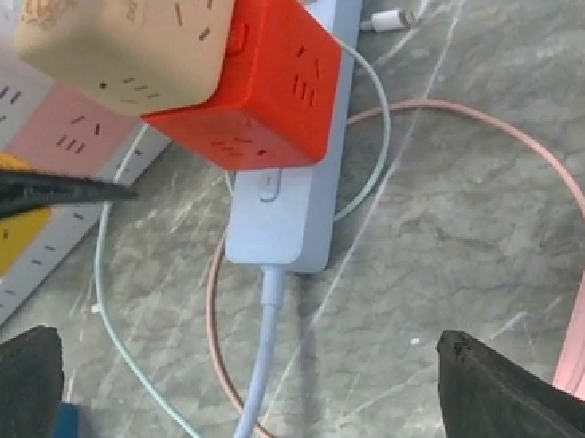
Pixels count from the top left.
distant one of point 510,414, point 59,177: Point 59,177.
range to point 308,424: 31 centimetres.
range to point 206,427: 34 centimetres.
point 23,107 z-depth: 34 centimetres.
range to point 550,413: 9 centimetres.
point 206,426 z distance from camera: 34 centimetres.
